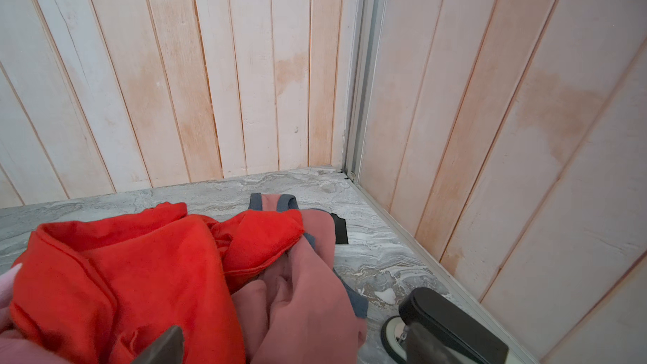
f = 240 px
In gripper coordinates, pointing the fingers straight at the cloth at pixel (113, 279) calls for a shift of 0.113 m to the left and 0.022 m down.
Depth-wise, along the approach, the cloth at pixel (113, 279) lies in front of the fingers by 0.054 m.
